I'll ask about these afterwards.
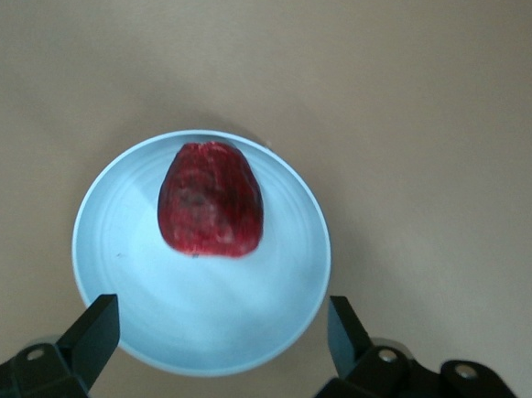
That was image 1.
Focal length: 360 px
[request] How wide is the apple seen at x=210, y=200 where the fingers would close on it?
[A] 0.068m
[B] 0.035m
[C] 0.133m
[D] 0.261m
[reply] A
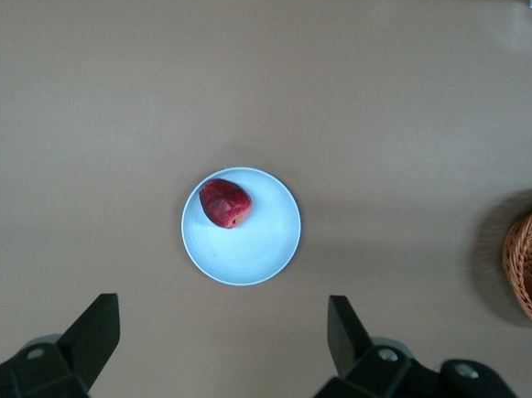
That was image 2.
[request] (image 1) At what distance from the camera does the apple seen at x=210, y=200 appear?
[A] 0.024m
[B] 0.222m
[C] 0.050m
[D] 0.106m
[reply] B
